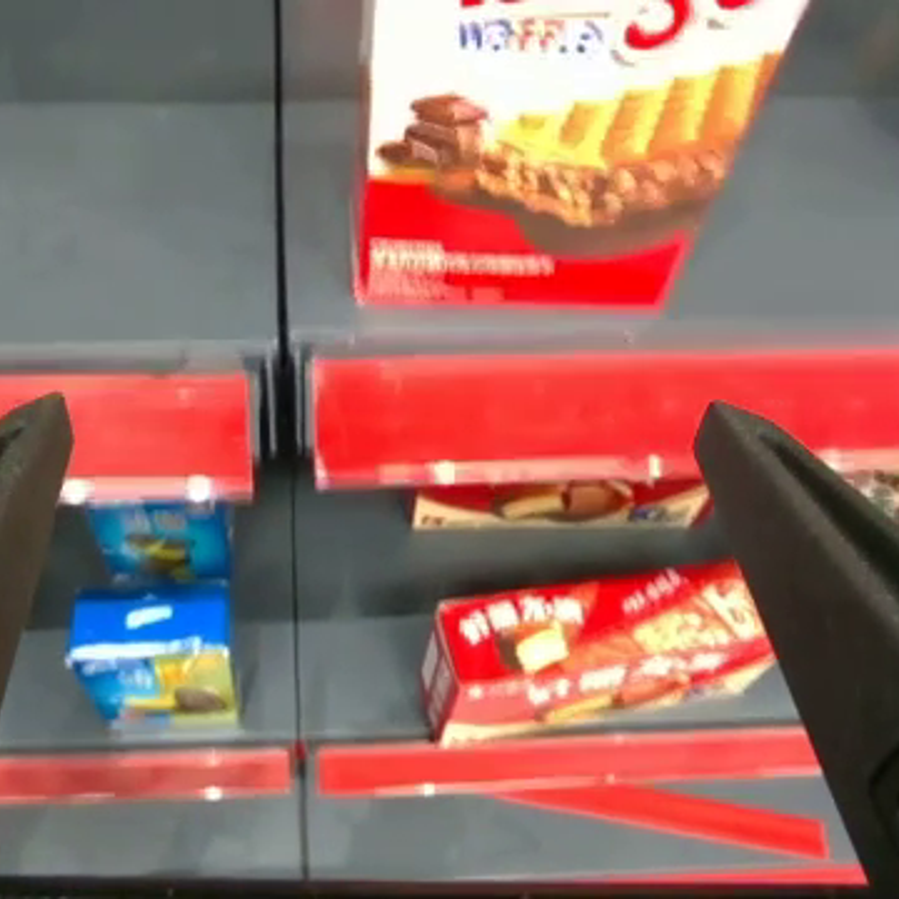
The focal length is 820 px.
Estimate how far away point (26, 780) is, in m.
0.554
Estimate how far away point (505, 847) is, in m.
0.649
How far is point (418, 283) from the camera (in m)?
0.249
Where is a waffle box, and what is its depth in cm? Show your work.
Pixel: (565, 108)
Opposite edges: (365, 148), (732, 156)
Size in the image = sqrt((732 - 365)^2 + (156 - 148)^2) = 367 px
Real size: about 9.6 cm
Depth = focal length * real size / size in the image = 820 * 9.6 / 367 = 21.4 cm
